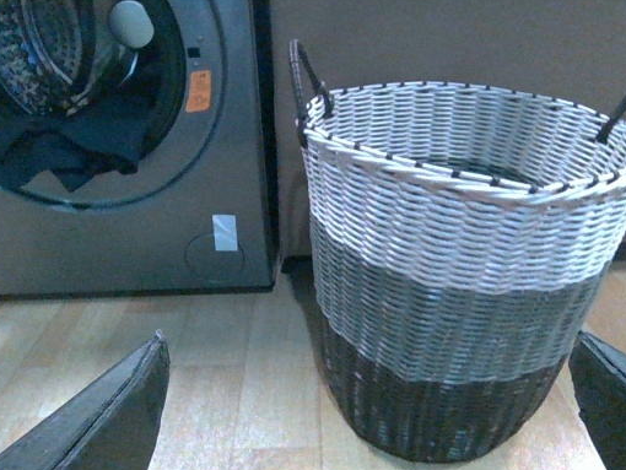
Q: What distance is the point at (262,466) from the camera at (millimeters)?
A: about 624 millimeters
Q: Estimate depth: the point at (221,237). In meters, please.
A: about 0.839 meters
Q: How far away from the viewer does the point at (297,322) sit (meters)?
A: about 0.868 meters
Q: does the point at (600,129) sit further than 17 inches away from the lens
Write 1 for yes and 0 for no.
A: 1
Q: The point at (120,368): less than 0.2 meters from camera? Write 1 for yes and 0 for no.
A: 1
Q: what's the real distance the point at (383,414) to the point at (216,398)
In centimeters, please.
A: about 25.9 centimeters
